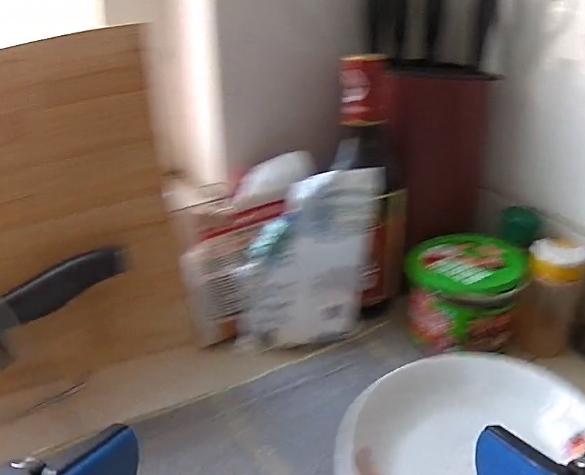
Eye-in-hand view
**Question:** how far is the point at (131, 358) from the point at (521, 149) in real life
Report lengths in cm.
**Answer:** approx 41.3cm

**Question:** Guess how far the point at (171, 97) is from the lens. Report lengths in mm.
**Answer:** Around 545mm.

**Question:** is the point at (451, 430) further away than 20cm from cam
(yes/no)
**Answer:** Yes.

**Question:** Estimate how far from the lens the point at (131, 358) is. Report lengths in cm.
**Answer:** Close to 42.8cm.

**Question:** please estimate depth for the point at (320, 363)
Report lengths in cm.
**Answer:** 41.8cm.

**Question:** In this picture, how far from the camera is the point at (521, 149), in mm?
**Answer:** Maybe 482mm.

